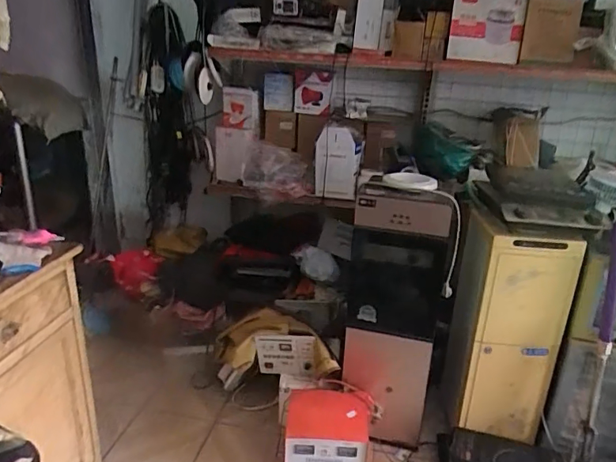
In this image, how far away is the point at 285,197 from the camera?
1727 millimetres

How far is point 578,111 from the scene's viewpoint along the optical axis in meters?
1.546

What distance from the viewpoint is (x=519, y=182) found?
1.271 meters

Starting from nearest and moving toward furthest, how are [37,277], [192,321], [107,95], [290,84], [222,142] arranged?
[37,277]
[290,84]
[222,142]
[192,321]
[107,95]

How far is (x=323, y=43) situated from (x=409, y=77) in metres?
0.289

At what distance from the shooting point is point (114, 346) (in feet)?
6.241

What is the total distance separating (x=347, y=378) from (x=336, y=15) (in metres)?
1.062

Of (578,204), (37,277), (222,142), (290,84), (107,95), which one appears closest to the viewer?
(37,277)

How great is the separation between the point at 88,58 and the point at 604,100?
225.0cm

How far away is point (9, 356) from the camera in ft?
3.751

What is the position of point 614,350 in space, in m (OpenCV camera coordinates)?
(0.916, 0.355, 1.418)

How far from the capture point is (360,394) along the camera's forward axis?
1.544 meters

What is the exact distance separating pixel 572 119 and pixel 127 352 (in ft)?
5.918

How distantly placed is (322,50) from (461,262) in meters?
0.770

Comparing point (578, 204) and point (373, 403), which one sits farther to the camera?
point (373, 403)

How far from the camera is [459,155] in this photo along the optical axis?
5.106ft

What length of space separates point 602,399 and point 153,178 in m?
1.889

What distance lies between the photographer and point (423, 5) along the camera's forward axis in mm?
1046

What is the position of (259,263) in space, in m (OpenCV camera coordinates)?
(-0.189, 0.126, 1.921)

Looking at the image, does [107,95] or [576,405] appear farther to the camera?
[107,95]

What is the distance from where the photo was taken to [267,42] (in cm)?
133.4

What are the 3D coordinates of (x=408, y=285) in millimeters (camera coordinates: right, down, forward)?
(363, 198, 1744)

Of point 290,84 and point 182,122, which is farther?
point 182,122
